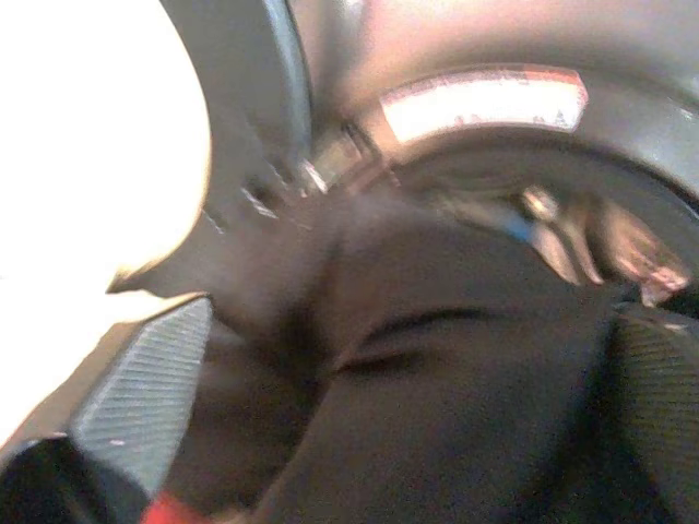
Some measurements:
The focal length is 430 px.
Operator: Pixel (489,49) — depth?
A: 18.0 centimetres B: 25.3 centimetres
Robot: B
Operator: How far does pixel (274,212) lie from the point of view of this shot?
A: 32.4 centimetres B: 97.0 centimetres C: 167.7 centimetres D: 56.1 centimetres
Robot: A
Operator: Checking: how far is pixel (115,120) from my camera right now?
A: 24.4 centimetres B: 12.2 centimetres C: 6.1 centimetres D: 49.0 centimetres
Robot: A
